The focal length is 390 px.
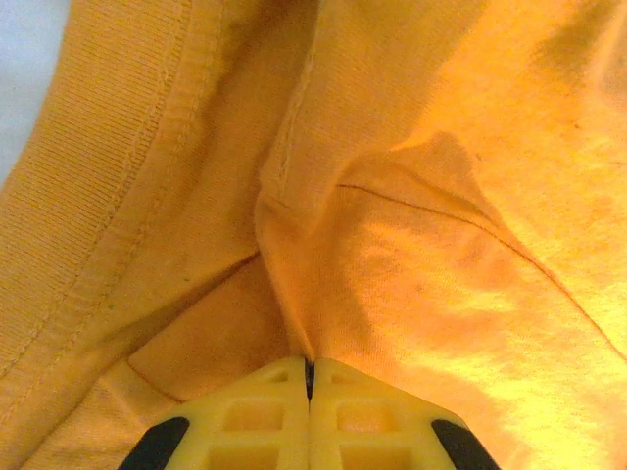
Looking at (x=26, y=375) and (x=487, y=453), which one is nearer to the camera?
(x=487, y=453)

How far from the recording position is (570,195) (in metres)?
0.095

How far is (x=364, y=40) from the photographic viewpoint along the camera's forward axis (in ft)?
0.244

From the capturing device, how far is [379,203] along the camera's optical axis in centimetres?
9.3

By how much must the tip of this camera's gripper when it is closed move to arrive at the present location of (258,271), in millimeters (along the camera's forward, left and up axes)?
(1, 13, 26)

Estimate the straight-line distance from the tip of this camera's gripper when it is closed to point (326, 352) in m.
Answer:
0.009

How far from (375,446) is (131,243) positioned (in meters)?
0.064

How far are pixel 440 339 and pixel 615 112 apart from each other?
0.068 m

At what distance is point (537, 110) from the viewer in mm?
88

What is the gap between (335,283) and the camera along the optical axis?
0.317ft

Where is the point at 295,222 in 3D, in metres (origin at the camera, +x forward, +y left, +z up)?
(0.088, 0.003, 0.004)

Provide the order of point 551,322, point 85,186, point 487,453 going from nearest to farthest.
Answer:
point 487,453
point 85,186
point 551,322

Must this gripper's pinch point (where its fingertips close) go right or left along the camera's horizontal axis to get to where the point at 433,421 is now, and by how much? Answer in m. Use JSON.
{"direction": "right", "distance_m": 0.020}

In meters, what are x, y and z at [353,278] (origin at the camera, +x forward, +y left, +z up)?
(0.096, -0.012, -0.010)

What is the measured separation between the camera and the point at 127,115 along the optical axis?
0.249ft

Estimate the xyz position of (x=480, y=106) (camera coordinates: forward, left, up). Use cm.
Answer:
(8.7, -3.9, 3.0)

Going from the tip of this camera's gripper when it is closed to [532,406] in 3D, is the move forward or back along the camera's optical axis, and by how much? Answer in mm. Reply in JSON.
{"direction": "forward", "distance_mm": 26}

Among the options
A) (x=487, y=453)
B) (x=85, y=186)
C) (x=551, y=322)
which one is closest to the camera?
(x=487, y=453)

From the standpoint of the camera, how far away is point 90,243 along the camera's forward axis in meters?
0.081

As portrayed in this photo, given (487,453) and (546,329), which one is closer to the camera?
(487,453)

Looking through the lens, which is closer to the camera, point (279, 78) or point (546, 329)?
point (279, 78)

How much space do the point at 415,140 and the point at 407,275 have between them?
1.32 inches

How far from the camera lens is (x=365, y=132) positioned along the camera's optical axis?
0.266 feet

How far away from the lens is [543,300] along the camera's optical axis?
107mm

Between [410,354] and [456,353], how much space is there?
0.55 inches

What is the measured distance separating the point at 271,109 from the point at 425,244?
0.049m

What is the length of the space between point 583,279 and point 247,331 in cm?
9.2
